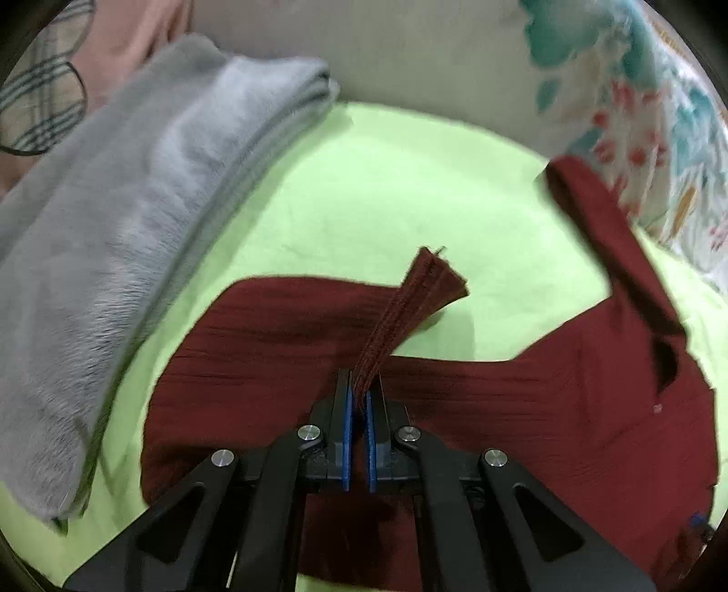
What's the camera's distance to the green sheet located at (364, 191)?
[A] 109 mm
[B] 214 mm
B
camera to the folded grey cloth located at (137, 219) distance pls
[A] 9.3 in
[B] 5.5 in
B
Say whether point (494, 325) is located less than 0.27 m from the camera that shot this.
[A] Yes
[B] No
A
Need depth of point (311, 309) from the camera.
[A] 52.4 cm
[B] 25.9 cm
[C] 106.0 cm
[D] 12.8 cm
D
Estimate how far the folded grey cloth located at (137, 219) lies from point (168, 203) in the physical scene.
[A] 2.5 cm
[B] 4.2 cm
A
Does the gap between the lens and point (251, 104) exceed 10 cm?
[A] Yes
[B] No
A
